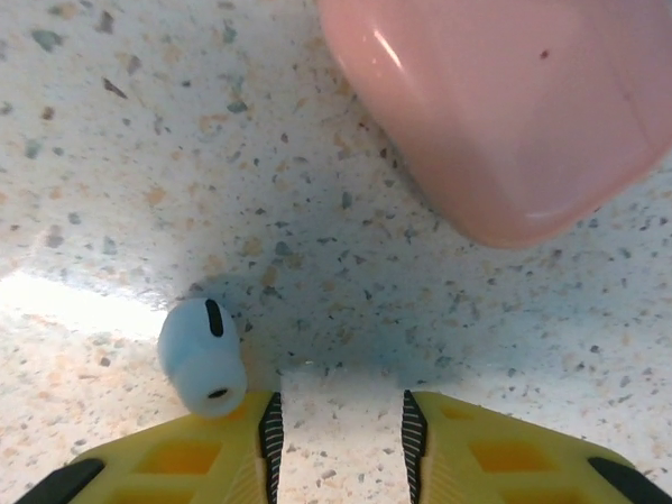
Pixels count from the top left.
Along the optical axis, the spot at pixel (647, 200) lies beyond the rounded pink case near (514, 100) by 3.1 cm.
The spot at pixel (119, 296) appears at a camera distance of 8.7 cm.
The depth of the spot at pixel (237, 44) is 7.4 cm.
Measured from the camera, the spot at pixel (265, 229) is 8.6 cm away.
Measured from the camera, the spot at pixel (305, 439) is 10.4 cm away.
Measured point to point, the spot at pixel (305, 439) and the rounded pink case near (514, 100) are 8.4 cm apart.
